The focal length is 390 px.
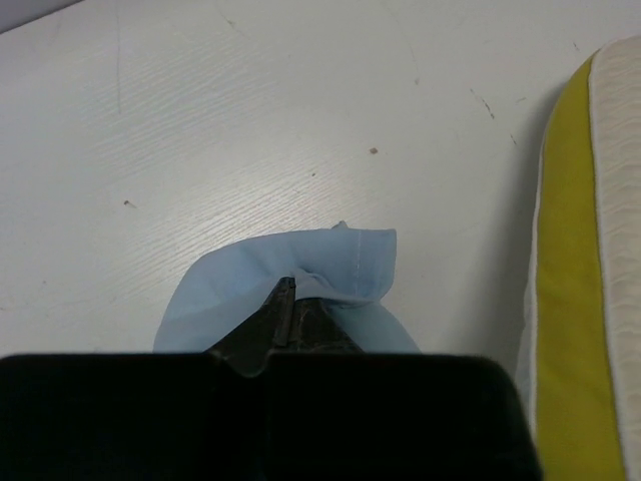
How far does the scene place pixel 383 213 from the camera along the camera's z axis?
332 millimetres

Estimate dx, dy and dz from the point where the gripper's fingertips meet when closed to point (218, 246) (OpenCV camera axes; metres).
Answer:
(-0.071, -0.015, 0.170)

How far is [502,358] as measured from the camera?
1.093ft

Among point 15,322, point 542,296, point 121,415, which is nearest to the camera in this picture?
point 121,415

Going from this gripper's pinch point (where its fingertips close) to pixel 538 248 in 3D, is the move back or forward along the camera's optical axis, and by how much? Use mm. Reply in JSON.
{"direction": "forward", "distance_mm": 103}

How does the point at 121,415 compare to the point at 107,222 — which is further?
the point at 107,222

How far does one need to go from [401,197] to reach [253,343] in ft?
0.886

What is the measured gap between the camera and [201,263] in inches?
12.47

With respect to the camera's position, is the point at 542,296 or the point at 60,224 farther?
the point at 60,224

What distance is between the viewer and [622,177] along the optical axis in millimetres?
236

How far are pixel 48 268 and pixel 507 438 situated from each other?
0.357m

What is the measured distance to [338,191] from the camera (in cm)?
33.0

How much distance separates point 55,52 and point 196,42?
11.3 cm

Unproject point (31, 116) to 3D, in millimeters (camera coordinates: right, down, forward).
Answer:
(-226, -102, 312)

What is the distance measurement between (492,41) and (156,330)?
38.1cm

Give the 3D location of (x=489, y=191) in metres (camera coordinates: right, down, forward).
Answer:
(0.153, -0.046, 0.340)

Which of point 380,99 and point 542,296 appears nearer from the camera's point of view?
point 542,296

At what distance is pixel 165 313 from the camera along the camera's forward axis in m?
0.313

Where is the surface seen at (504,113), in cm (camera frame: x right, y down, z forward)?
(17.0, -11.6, 34.6)

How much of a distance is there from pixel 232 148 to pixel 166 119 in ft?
0.193

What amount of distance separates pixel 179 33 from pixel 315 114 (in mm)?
132

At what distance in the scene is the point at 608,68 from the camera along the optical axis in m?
0.267

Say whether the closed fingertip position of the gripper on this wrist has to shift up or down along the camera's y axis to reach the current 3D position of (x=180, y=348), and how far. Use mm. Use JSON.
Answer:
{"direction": "down", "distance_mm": 65}

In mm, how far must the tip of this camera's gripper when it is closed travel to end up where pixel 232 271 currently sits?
174

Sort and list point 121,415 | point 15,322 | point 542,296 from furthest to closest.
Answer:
point 15,322, point 542,296, point 121,415

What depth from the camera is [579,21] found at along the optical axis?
357mm

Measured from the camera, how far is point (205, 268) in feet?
1.037
